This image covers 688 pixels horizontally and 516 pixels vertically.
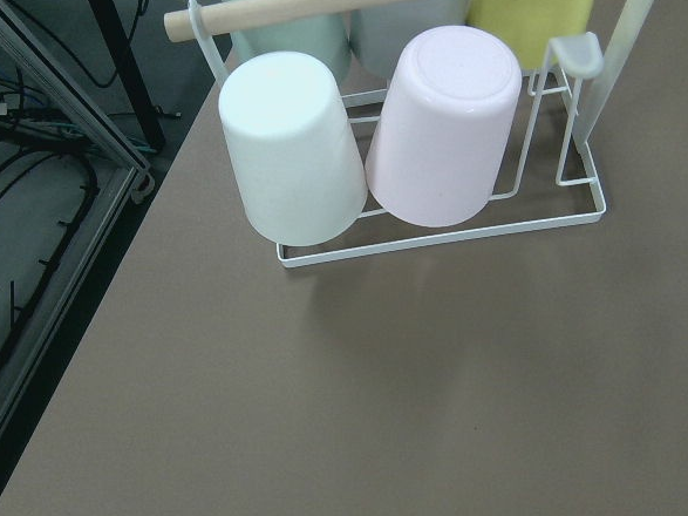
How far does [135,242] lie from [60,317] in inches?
37.27

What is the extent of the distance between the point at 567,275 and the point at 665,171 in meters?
0.106

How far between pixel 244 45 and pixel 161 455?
0.263 metres

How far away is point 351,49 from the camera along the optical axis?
354mm

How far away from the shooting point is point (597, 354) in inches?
13.66

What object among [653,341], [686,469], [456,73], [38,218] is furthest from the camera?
[38,218]

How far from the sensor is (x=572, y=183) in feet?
1.244

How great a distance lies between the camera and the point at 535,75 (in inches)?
15.99

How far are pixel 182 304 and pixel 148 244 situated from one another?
5.7 centimetres

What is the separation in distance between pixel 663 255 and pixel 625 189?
0.173 ft

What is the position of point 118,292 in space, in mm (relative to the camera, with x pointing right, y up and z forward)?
(-166, -26, 402)

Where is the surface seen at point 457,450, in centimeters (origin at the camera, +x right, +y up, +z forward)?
(7.0, -11.9, 33.8)

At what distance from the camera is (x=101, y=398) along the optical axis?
376 mm

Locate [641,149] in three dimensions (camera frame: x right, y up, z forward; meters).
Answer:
(0.214, 0.078, 0.392)

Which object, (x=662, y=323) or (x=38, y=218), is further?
(x=38, y=218)

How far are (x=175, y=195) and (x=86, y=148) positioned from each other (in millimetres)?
1051

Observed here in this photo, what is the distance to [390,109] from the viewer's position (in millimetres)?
262

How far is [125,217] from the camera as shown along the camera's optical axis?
135.7 centimetres

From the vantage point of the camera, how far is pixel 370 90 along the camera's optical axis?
1.441 feet

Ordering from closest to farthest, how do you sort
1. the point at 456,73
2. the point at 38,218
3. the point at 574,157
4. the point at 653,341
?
the point at 456,73 < the point at 653,341 < the point at 574,157 < the point at 38,218

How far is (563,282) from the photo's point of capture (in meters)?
0.366

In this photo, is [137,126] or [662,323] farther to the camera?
[137,126]
